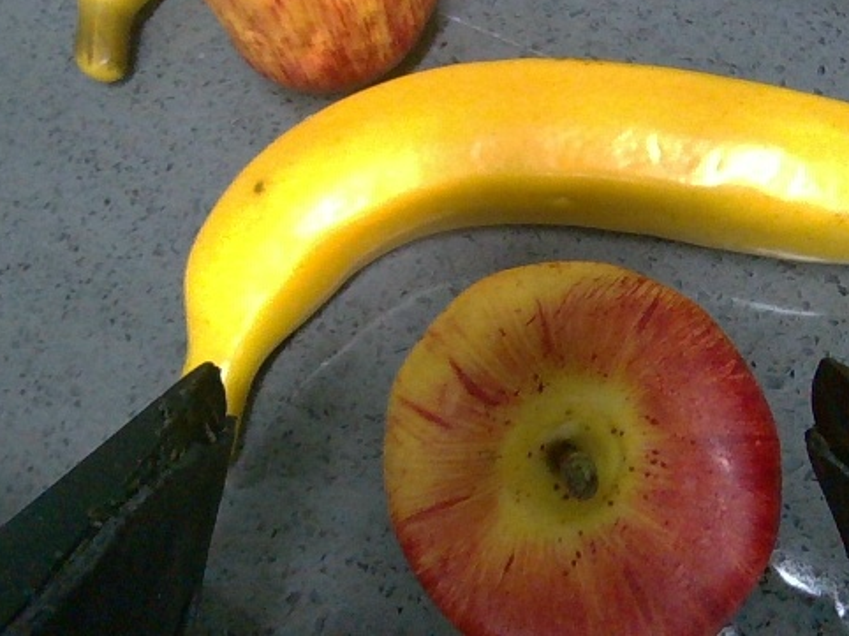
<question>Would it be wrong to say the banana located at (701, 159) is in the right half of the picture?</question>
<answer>no</answer>
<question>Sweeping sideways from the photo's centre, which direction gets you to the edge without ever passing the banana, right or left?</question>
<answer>left</answer>
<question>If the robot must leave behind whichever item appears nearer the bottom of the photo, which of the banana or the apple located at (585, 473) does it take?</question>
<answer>the banana</answer>
